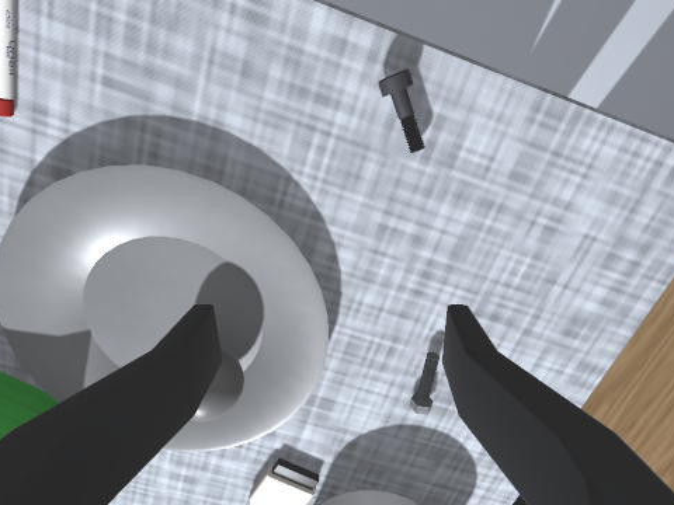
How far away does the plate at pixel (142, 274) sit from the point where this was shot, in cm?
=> 22.4 centimeters or so.
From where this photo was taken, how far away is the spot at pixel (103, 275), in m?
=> The camera is 0.226 meters from the spot at pixel (103, 275).
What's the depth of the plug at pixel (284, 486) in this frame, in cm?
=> Around 27.2 centimeters.
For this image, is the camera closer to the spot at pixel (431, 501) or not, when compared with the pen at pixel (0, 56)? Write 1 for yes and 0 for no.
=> 0
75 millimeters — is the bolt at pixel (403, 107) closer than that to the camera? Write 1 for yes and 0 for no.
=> 0
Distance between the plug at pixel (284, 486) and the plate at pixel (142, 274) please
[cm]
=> They're about 17.4 centimeters apart.
